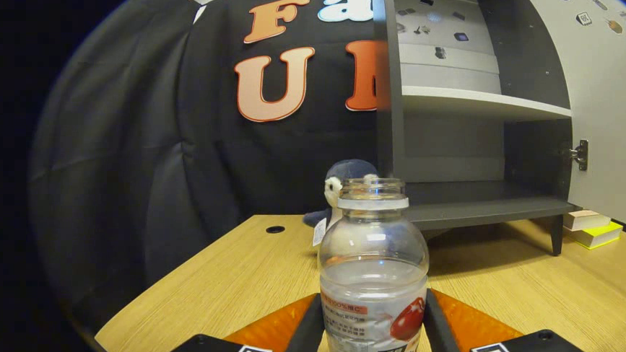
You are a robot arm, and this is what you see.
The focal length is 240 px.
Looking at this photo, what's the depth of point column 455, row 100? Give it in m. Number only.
0.26

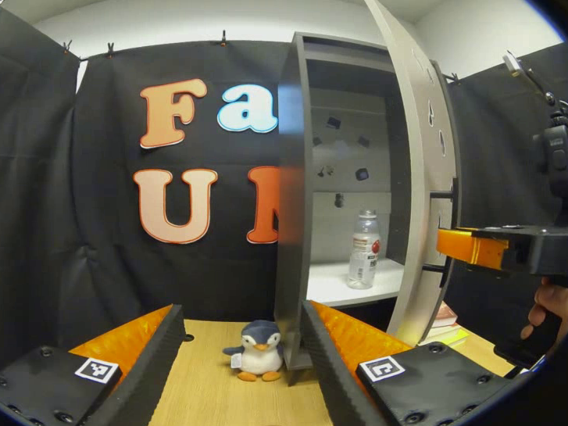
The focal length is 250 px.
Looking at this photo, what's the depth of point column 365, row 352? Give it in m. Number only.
0.09

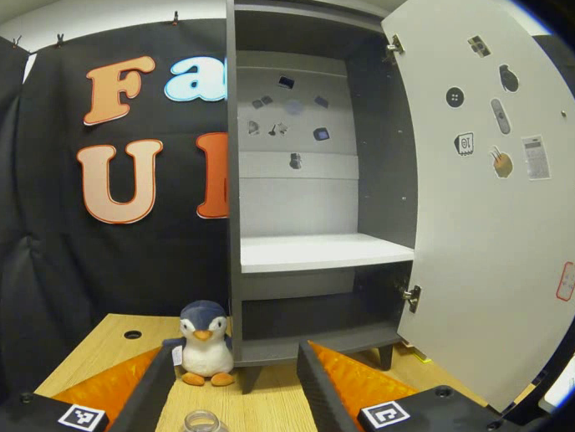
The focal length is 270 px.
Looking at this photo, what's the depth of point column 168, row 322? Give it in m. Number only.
0.74

